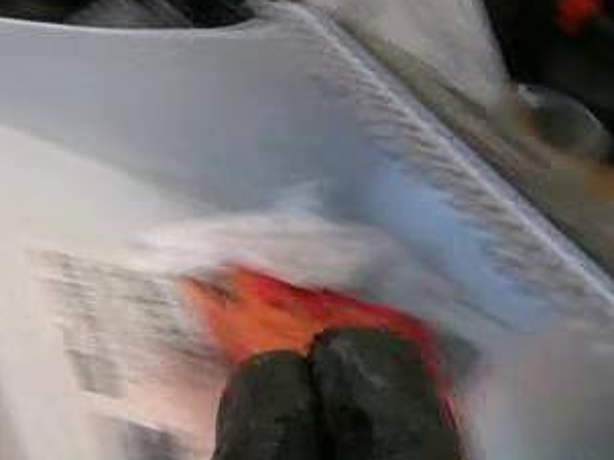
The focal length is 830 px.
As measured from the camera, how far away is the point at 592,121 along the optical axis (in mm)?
841

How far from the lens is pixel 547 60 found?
93.3 centimetres

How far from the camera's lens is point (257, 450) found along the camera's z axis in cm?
7.5

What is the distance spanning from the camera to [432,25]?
88.8 centimetres

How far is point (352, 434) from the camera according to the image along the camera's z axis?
76mm

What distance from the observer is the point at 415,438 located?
7.4cm

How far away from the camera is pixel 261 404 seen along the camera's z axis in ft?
0.28
